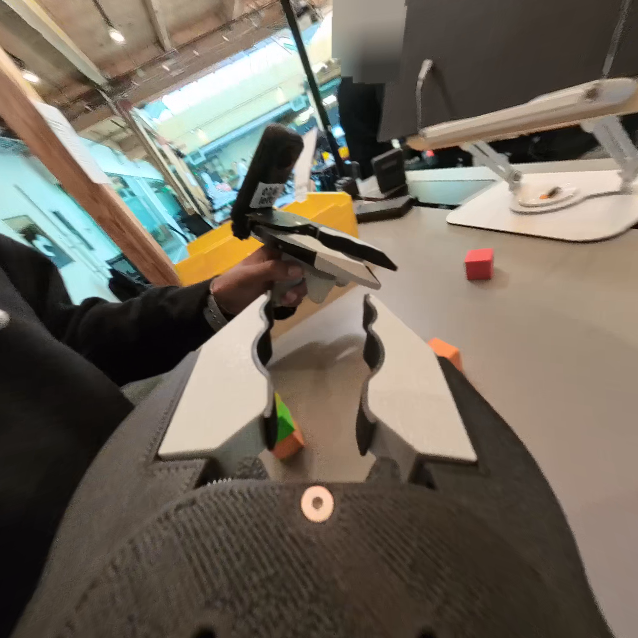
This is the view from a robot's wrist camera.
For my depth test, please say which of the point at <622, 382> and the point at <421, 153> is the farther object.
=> Comparing how far the point at <622, 382> and the point at <421, 153> are from the camera, the farther is the point at <421, 153>.
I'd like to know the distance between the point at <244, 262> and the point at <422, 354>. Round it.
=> The estimated distance from the point at <422, 354> to the point at <244, 262> is 10 inches.
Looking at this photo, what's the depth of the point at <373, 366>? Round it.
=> The camera is separated from the point at <373, 366> by 4 inches.
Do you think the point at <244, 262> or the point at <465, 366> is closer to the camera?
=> Comparing the point at <244, 262> and the point at <465, 366>, the smaller distance from the camera belongs to the point at <465, 366>.
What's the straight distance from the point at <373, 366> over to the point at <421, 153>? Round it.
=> As the crow flies, the point at <373, 366> to the point at <421, 153> is 107 inches.
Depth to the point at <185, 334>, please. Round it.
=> From the lens, the point at <185, 334> is about 13 inches away.
